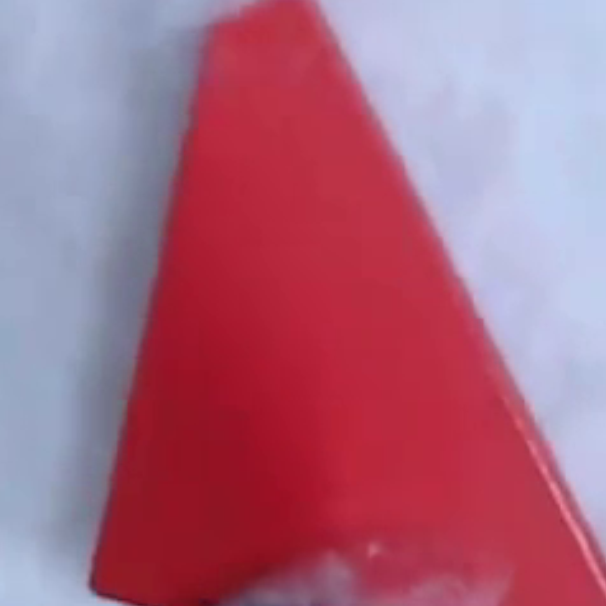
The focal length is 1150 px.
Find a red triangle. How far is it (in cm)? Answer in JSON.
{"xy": [329, 408], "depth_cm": 11.4}
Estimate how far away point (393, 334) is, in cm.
11.2
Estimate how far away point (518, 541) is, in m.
0.118
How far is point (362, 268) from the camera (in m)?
0.110
